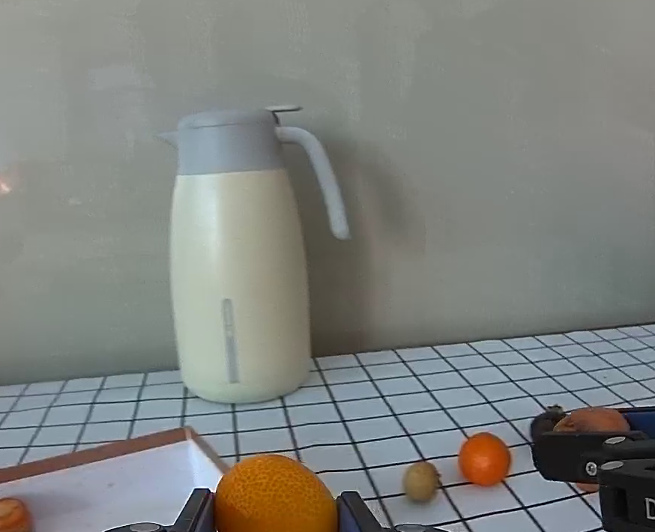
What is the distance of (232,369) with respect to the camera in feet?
1.672

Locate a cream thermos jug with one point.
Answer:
[238,270]

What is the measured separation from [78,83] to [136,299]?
26.7cm

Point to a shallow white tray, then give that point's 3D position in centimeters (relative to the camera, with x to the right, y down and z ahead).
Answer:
(98,489), at (-16.0, 15.3, 34.7)

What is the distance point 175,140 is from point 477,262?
397 mm

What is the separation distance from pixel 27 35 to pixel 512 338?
0.723 m

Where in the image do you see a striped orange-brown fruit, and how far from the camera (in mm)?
(9,518), 292 mm

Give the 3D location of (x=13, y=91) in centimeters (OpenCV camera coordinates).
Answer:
(-35.7, -22.1, 56.6)

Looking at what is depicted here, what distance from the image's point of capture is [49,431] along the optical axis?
1.528ft

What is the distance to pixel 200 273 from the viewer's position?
502 millimetres

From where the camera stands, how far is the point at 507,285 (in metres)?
0.716

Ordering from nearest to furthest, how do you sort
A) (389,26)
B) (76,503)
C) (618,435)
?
(618,435) → (76,503) → (389,26)

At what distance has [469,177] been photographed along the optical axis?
683mm

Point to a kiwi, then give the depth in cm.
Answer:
(421, 481), 35.7 cm

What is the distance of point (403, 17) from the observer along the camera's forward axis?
635 millimetres

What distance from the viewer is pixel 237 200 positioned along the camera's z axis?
49.8cm

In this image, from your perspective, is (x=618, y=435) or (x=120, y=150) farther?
(x=120, y=150)

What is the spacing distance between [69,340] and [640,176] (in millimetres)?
809

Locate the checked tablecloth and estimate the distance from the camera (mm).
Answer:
(539, 368), 592 mm

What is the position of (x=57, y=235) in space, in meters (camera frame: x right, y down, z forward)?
(-0.311, -0.045, 0.603)

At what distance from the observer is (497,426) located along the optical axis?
0.465 metres

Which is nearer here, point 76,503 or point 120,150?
point 76,503
